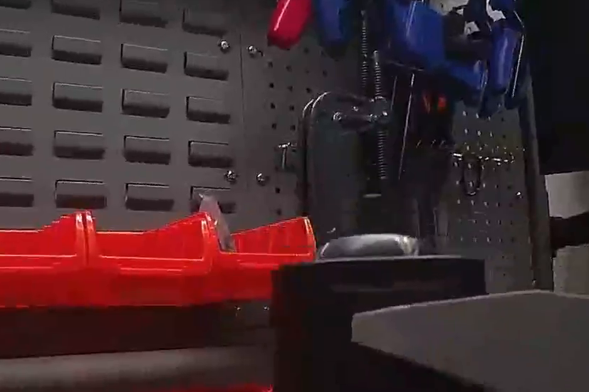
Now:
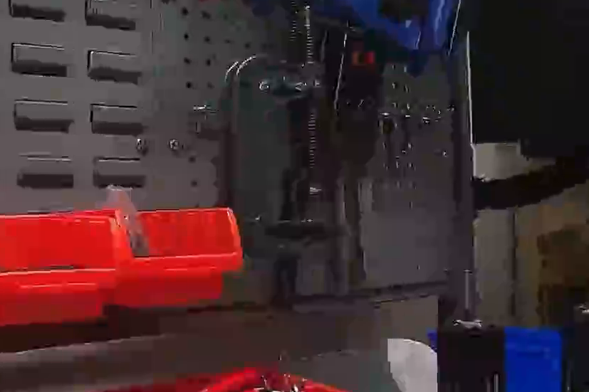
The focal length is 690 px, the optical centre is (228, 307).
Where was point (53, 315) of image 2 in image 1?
[150, 298]
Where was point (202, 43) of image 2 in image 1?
[286, 91]
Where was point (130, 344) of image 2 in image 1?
[220, 356]
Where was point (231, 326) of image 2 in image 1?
hidden
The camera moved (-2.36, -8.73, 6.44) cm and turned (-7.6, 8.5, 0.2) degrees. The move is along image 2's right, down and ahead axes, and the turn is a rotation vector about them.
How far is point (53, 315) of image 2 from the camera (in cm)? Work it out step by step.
Match in image 1: (150, 298)
Lens distortion: small
With the camera's turn undone = (150, 298) rotated by (7.6, -8.5, -0.2) degrees = (42, 204)
Shift in y = 204 - 315 = -111 px
Pixels from centre = 204 - 307 = -103 px
Depth = (focal length * move down - pixels from centre * move ahead) / shift = (690 * (-8.73) - (-103) * 6.44) / (-111) = (-6023.7 - (-663.32)) / (-111) = -5360.38 / (-111) = 48.3 cm
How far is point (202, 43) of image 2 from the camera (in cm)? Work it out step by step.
Match in image 1: (286, 91)
Lens distortion: small
With the camera's turn undone = (286, 91) rotated by (7.6, -8.5, -0.2) degrees = (183, -14)
Shift in y = -14 - 43 = -57 px
Pixels from centre = -14 - 307 = -321 px
Depth = (focal length * move down - pixels from centre * move ahead) / shift = (690 * (-8.73) - (-321) * 6.44) / (-57) = (-6023.7 - (-2067.24)) / (-57) = -3956.46 / (-57) = 69.4 cm
